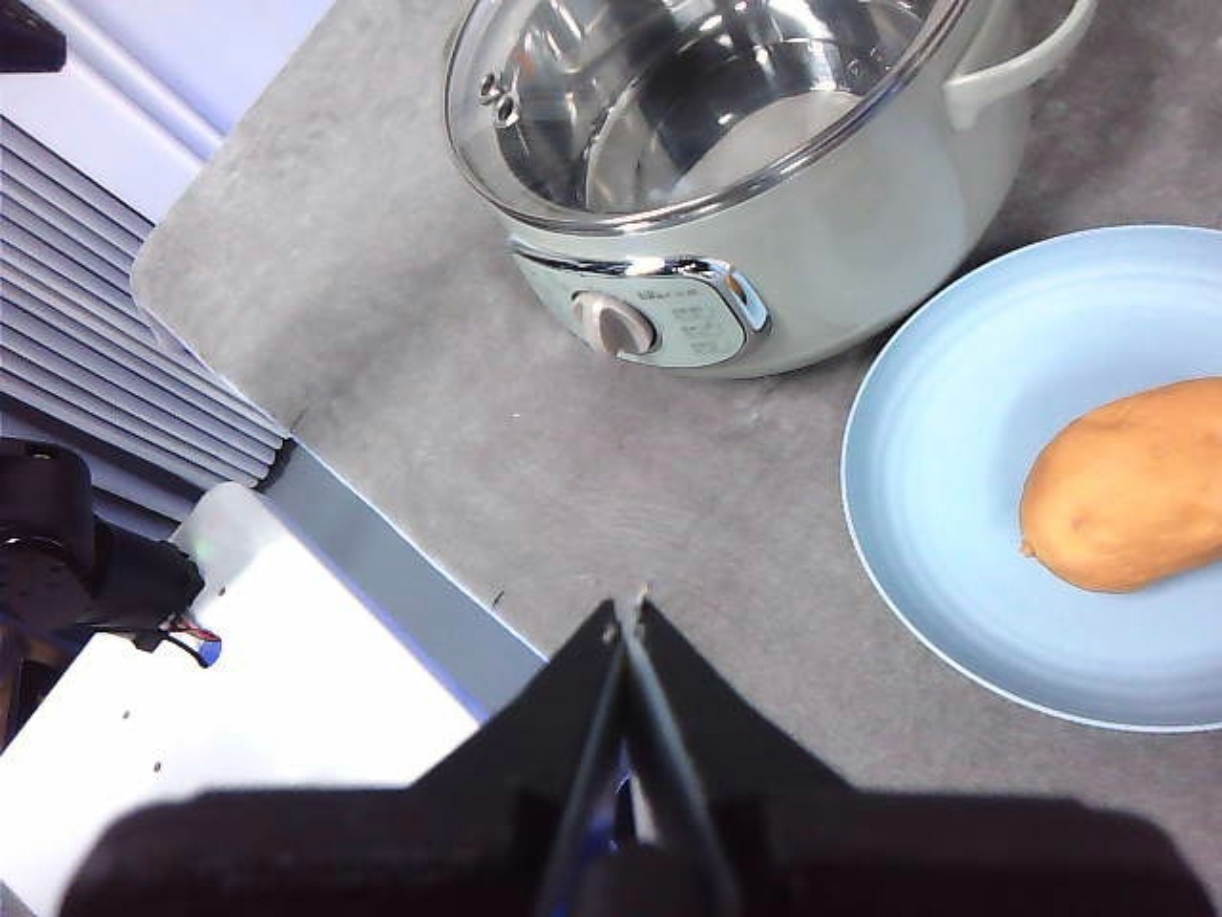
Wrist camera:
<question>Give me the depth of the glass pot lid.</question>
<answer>Approximately 45.1cm</answer>
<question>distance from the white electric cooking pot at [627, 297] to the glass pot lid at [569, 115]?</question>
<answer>Approximately 15.6cm</answer>
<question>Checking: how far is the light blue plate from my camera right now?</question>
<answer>Approximately 37.1cm</answer>
